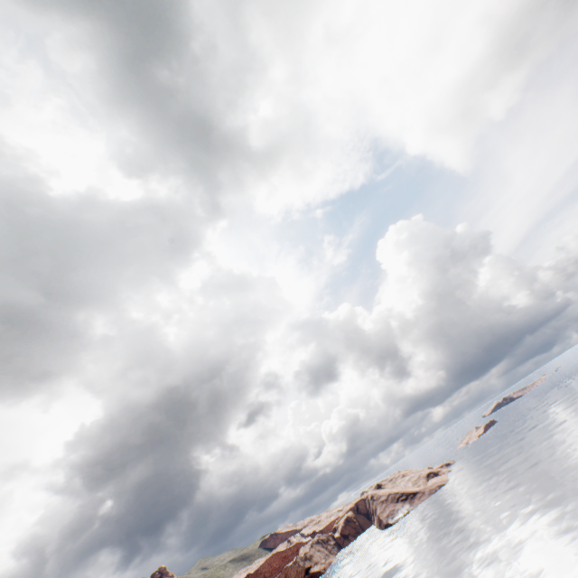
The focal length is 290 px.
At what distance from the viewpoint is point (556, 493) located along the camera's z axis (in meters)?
48.8

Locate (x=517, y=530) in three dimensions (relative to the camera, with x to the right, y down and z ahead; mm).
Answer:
(36267, 38270, 45781)

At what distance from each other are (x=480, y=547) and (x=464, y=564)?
4.04 meters

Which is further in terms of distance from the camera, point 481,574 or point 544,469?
point 544,469

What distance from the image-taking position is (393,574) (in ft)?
199

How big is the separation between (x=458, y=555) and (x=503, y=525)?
952cm

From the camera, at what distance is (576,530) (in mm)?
36969

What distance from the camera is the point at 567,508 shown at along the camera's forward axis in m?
42.6

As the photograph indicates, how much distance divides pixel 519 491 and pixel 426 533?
25.9 metres

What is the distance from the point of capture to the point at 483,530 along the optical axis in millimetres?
53219

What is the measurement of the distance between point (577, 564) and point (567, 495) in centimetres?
1935

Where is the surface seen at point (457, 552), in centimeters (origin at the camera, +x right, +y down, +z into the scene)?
(3025, 4728, 5191)

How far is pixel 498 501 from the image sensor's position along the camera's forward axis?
60.9m

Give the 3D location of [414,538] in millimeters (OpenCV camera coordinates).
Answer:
(31714, 62861, 72750)

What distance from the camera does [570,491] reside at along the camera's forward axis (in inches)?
1836

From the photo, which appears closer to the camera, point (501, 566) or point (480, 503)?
point (501, 566)

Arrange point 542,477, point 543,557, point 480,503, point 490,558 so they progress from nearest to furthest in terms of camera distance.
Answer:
point 543,557
point 490,558
point 542,477
point 480,503

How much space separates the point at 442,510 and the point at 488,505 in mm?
22262

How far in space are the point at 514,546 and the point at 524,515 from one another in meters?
9.50

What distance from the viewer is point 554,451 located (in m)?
67.3

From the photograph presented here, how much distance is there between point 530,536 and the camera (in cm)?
4228

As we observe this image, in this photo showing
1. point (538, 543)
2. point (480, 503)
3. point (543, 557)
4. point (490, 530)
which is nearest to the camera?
point (543, 557)

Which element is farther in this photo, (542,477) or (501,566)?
(542,477)
